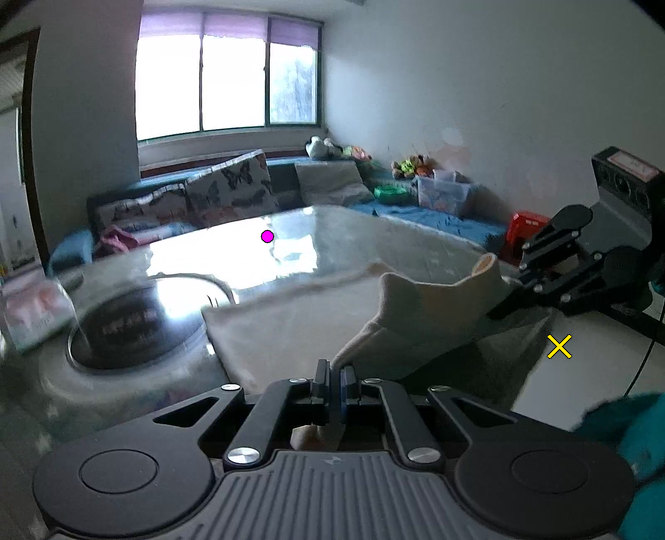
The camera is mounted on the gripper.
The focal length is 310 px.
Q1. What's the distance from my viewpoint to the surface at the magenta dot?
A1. approximately 0.64m

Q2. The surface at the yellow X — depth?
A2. approximately 1.35m

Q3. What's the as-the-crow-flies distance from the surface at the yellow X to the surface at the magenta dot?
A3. approximately 1.63m

